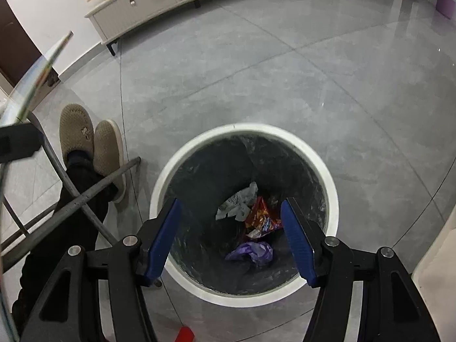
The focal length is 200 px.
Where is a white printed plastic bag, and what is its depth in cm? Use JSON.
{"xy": [238, 200], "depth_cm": 38.4}
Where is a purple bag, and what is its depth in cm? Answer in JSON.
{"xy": [252, 252], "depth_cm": 34.4}
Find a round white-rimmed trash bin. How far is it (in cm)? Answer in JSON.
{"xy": [330, 188], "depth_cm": 21.8}
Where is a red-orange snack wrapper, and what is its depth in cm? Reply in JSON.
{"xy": [262, 218], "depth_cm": 36.7}
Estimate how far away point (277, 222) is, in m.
0.357
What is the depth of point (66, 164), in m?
0.443
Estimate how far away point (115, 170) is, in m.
0.533
